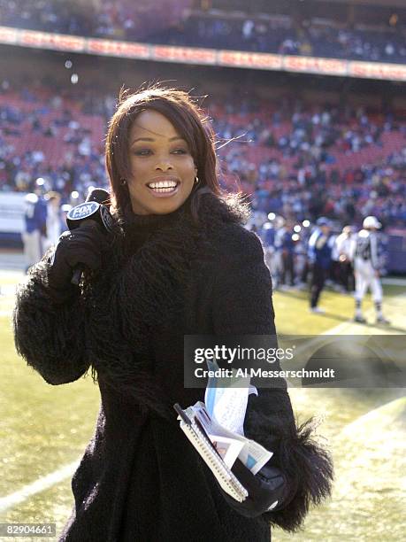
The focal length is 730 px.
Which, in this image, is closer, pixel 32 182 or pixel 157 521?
pixel 157 521

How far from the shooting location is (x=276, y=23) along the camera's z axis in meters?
29.0

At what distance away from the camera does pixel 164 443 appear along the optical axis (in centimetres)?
156

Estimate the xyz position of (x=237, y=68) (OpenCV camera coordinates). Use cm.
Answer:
(132, -775, 2784)

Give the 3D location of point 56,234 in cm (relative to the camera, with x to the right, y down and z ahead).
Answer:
(-265, -66, 1312)

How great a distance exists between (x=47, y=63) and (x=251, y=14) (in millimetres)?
8370

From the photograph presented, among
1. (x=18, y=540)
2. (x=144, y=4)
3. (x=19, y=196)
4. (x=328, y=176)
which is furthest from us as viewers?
(x=144, y=4)

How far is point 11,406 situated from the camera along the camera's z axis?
5.22 metres

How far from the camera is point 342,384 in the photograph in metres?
6.16

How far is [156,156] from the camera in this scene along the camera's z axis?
5.39 feet

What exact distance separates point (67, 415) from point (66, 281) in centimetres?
365

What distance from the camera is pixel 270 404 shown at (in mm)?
1413

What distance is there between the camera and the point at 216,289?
1487mm

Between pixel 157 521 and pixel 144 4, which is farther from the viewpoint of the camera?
pixel 144 4

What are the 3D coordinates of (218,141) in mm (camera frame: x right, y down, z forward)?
(42, -359, 2010)

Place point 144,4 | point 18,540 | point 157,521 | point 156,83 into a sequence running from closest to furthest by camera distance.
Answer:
point 157,521, point 156,83, point 18,540, point 144,4

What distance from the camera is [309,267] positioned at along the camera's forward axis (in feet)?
52.4

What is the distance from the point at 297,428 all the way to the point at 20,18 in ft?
91.5

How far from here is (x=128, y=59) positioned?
27672 millimetres

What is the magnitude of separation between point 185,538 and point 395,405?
170 inches

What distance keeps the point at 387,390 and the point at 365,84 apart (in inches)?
941

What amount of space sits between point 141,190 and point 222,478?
706mm

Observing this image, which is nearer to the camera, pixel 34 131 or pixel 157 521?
pixel 157 521
